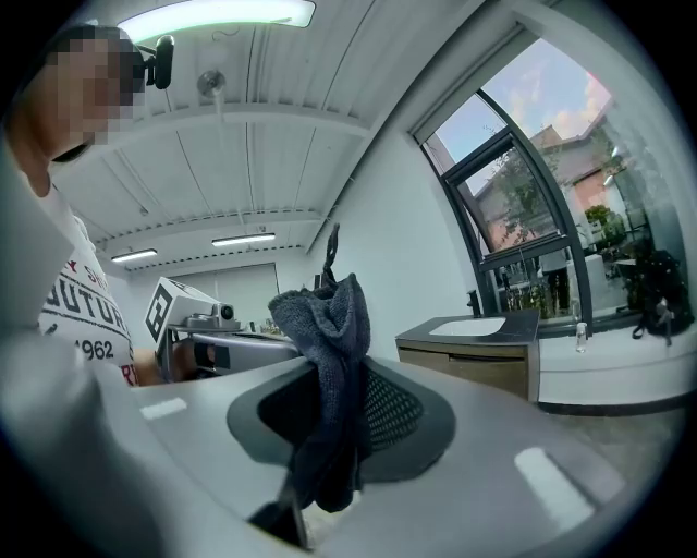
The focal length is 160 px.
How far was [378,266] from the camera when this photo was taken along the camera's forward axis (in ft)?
6.804

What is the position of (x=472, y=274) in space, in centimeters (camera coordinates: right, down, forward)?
(105.7, -0.4, 116.4)

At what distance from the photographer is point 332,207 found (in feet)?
9.964

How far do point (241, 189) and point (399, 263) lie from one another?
2456 millimetres

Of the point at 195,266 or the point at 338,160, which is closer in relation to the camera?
the point at 338,160

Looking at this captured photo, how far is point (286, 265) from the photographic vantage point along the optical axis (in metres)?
4.761

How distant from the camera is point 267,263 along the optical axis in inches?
180.83

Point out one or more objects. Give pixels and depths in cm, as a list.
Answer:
- cloth [326, 327]: 9.4 cm

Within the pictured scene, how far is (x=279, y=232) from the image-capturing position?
378.3 cm

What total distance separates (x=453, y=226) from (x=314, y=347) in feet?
5.014

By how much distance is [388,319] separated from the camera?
6.610 ft

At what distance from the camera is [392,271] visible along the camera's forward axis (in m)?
1.842

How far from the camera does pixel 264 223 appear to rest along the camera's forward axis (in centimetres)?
288.1

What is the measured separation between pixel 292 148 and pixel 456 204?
1.939 meters

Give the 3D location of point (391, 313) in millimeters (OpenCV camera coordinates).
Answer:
(579, 475, 1950)

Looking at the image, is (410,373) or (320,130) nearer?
(410,373)

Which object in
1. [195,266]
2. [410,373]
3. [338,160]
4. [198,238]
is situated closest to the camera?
[410,373]

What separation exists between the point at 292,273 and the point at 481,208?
15.036 feet
